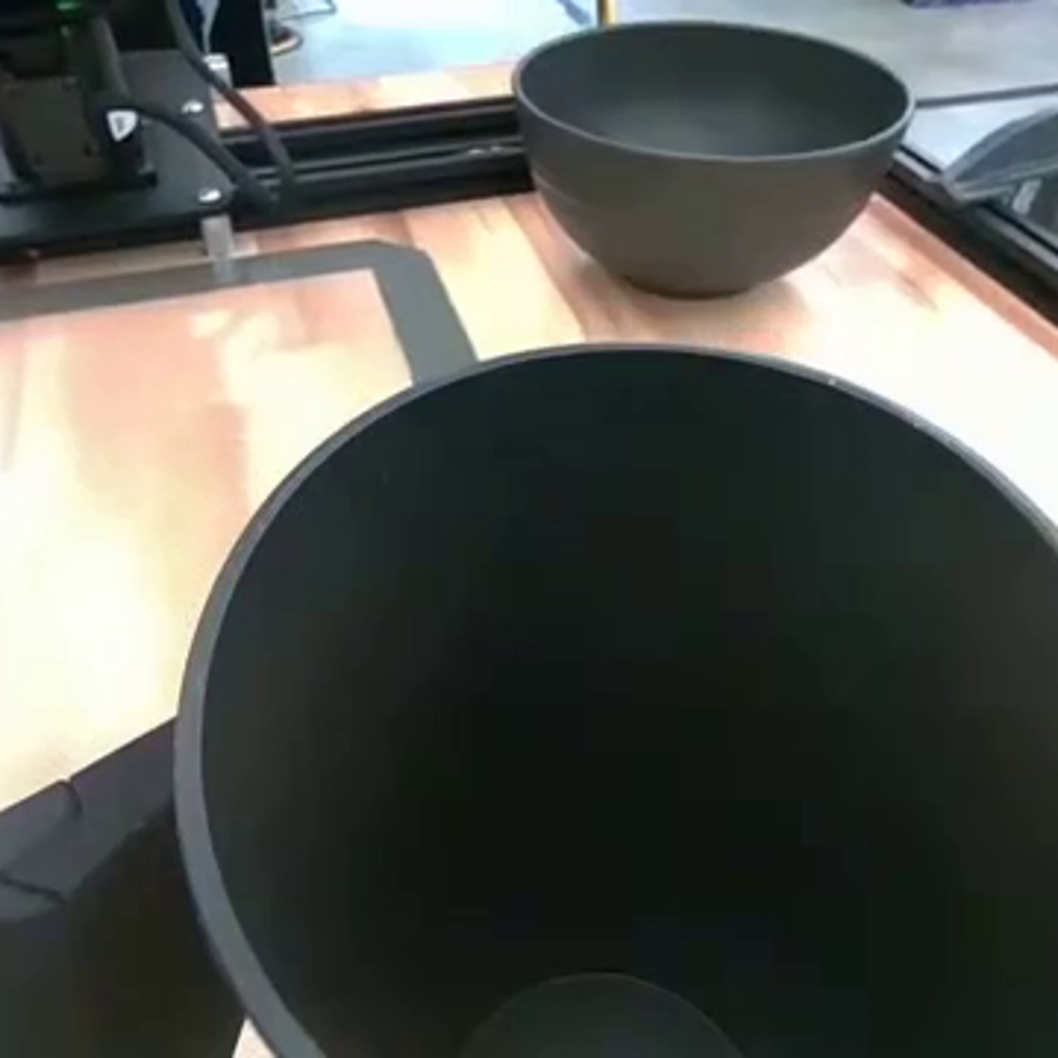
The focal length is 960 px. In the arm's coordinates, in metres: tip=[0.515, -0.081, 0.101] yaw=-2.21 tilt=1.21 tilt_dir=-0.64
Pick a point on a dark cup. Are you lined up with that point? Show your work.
Dark cup: pixel (683, 706)
Going straight down, the gripper lands at: (593, 1004)
Gap right in the picture ≈ 0.010 m
Gap up in the picture ≈ 0.013 m
Picture right, in the arm's axes = (cos(yaw), sin(yaw)) = (cos(-2.21), sin(-2.21)) = (-0.597, -0.803)
Picture up, in the arm's axes = (-sin(yaw), cos(yaw)) = (0.803, -0.597)
Move = gap right × picture right + gap up × picture up = 0.010 × (-0.597, -0.803) + 0.013 × (0.803, -0.597) = (0.004, -0.016) m
Target = tip + move = (0.515, -0.081) + (0.004, -0.016) = (0.519, -0.097) m
Length of the move = √(0.004² + (-0.016)²) = 0.016 m
Lined up (within 0.02 m)? 0.016 < 0.02, so yes
